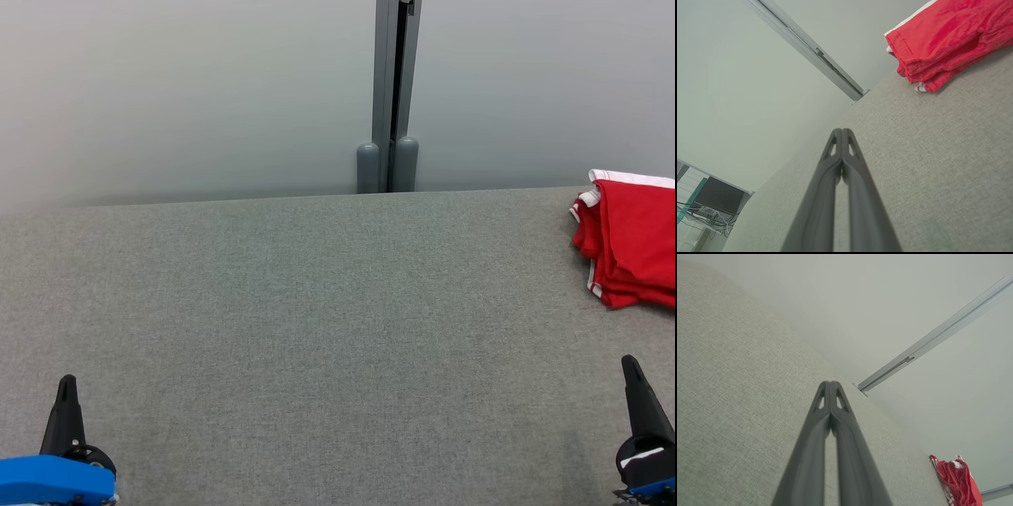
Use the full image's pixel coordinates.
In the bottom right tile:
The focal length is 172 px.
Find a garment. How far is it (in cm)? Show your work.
Position in the image: (957, 480)
Opposite edges: (943, 485), (971, 474)
Size in the image = √((971 - 943)² + (485 - 474)²) = 30 px
Real size ≈ 7.8 cm
Distance = focal length · real size / size in the image = 172 · 7.8 / 30 = 44.7 cm
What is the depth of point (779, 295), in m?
0.67
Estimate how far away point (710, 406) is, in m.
0.18
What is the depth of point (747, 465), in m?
0.17
